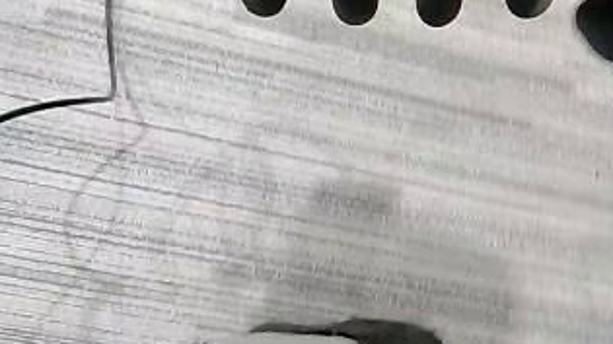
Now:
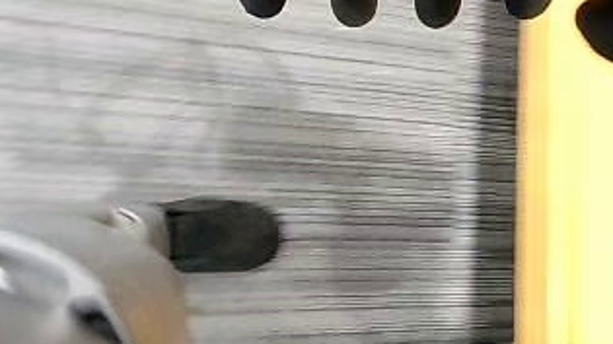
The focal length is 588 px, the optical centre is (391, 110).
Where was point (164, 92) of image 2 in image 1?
[340, 220]
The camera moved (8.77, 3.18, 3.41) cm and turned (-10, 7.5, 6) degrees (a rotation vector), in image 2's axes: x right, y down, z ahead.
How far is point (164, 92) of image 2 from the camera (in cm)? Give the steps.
Match in image 1: (340, 220)
Lens distortion: small
With the camera's turn undone = (340, 220) rotated by (10, -7.5, -6) degrees = (269, 126)
Shift in x = 269 - 164 = 105 px
Pixels from centre = 269 - 391 = -122 px
Depth = (focal length × move right - pixels from centre × move ahead) / shift = (588 × 8.77 - (-122) × 3.41) / 105 = (5156.76 - (-416.02)) / 105 = 5572.78 / 105 = 53.1 cm
